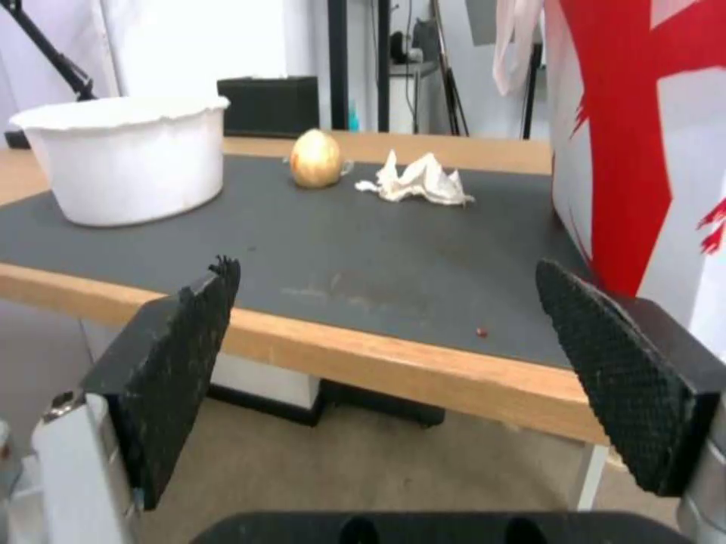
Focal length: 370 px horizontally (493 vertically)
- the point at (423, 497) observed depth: 104.6 cm
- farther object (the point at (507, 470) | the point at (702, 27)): the point at (507, 470)
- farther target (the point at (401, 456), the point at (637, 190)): the point at (401, 456)
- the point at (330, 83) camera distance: 116.9 cm
